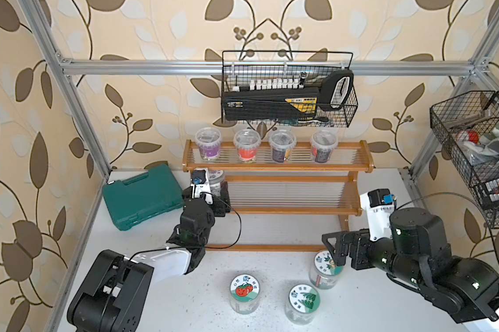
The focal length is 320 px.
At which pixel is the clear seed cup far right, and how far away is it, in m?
(323, 142), 0.811 m
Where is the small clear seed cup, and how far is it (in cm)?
(282, 141), 81.9 cm
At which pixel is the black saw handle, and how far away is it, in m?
(328, 84), 0.856 m
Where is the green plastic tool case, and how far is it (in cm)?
(133, 201), 110.2 cm
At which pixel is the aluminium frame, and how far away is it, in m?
(55, 68), 0.923 m
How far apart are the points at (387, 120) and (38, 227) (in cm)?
112.5
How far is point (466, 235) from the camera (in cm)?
100.0
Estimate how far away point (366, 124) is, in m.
1.101
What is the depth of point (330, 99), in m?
0.901
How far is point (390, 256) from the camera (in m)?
0.548
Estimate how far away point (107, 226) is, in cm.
107.5
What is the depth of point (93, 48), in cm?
91.1
